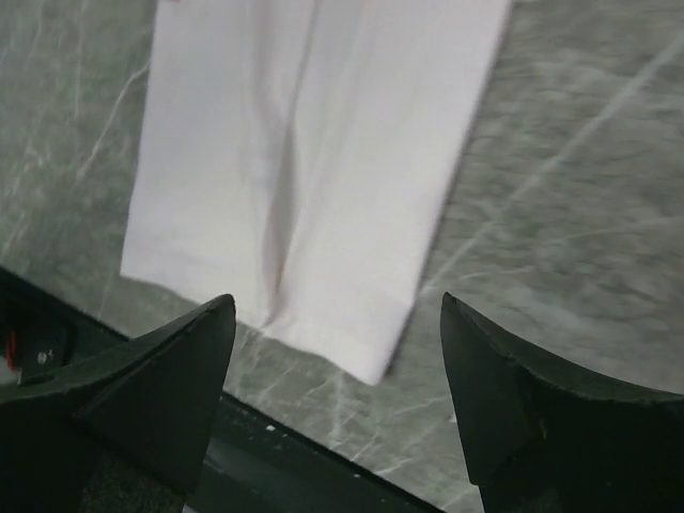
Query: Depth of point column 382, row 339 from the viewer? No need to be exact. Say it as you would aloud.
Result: Thirty centimetres
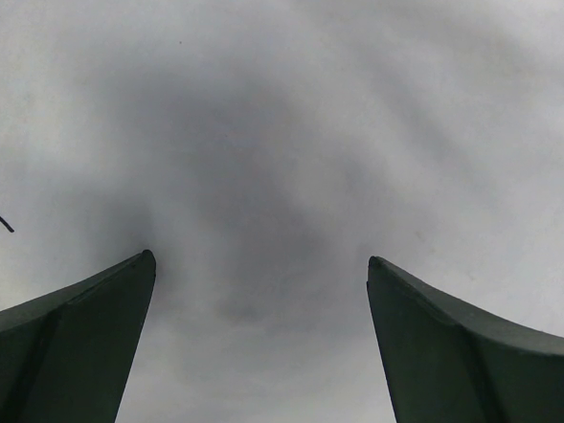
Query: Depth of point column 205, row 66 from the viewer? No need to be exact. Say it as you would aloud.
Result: Thirteen centimetres
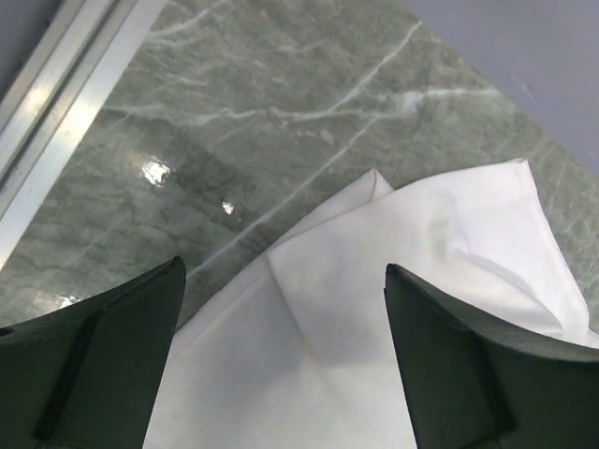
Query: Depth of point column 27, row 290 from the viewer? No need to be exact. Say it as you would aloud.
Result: Seventeen centimetres
